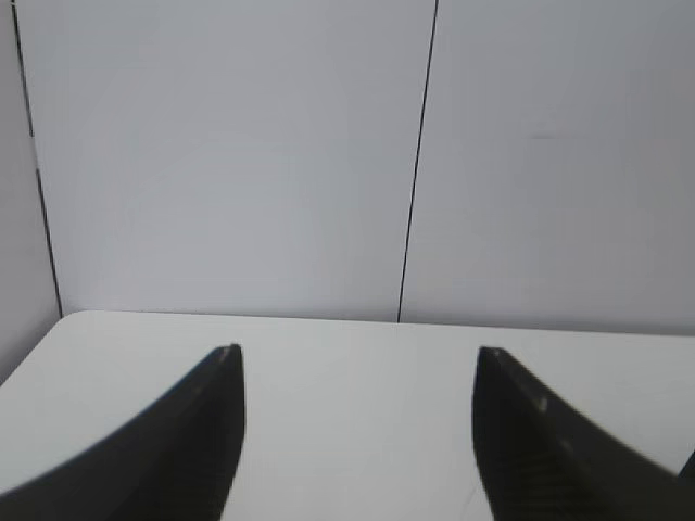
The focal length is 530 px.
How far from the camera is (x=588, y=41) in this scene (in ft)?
1.838

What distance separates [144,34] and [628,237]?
23.28 inches

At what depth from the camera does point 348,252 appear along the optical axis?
2.124 ft

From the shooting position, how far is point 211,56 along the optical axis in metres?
0.552

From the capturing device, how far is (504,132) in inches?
23.54

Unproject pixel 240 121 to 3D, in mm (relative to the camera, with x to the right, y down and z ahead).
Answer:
(-120, -136, 580)

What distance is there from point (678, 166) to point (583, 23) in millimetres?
207

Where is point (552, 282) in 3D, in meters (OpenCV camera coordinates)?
(0.251, 0.046, 0.668)

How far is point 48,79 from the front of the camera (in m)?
0.559

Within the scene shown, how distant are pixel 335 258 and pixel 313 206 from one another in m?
0.072

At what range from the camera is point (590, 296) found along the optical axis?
2.219 ft

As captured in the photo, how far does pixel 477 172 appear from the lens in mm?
615

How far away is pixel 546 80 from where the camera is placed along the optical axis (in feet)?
1.890

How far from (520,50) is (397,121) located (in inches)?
5.70

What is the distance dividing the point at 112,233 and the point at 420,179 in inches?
14.38

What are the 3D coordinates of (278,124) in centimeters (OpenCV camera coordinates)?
(-7.9, -13.3, 58.3)

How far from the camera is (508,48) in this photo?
560mm

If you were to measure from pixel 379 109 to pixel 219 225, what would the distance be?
22.8cm
